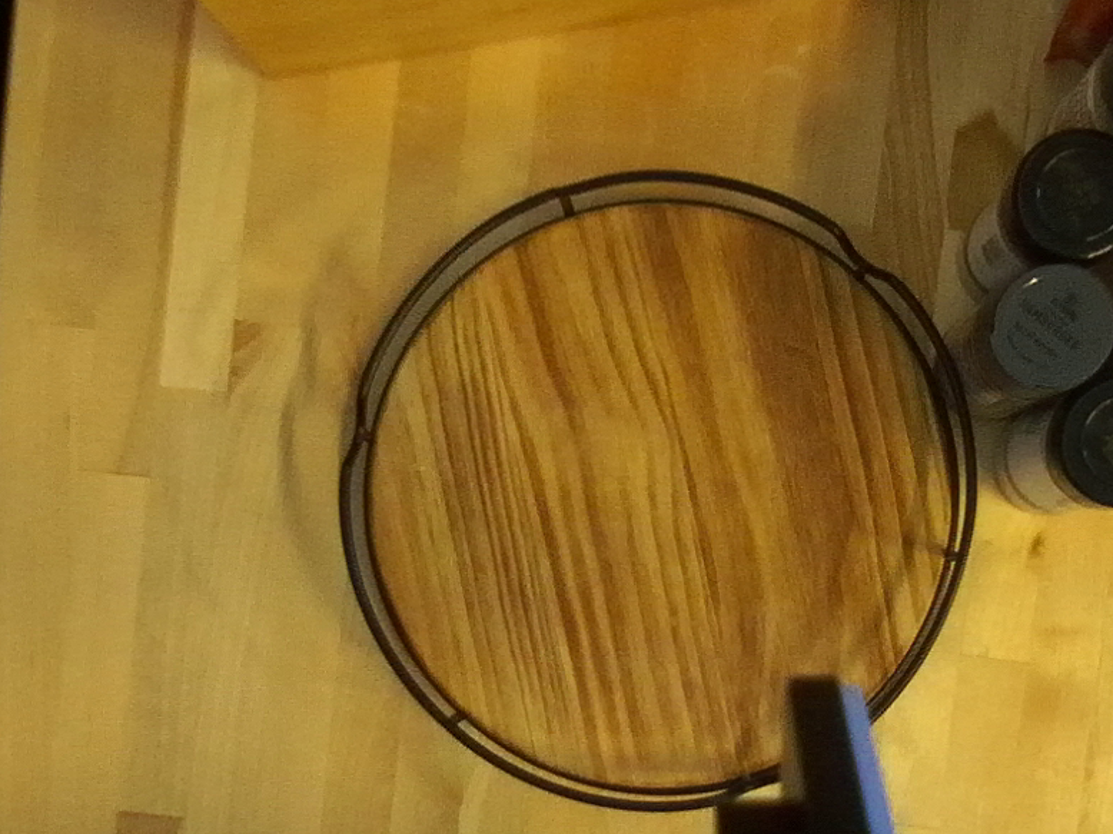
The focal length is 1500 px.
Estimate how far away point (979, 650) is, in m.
0.61
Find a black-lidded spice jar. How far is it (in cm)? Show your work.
Position in the image: (1060, 218)
Edges: (1030, 147), (1065, 261)
Size in pixels = √((1065 − 1030)² + (261 − 147)²) = 119 px
True size ≈ 4.0 cm
Depth = focal length × true size ÷ size in pixels = 1500 × 4.0 ÷ 119 = 50.4 cm
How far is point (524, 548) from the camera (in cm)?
58.8
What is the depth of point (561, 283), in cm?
58.2
